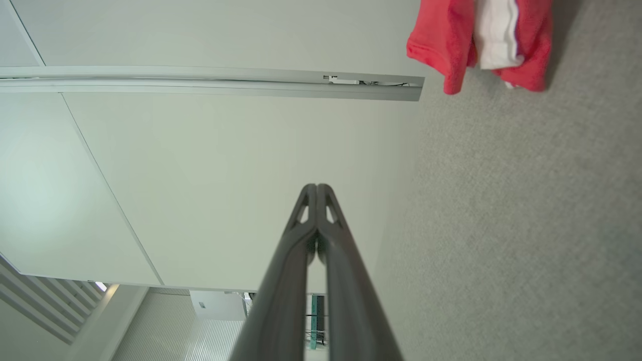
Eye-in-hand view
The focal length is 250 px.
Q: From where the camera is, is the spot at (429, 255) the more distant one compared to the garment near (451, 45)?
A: Yes
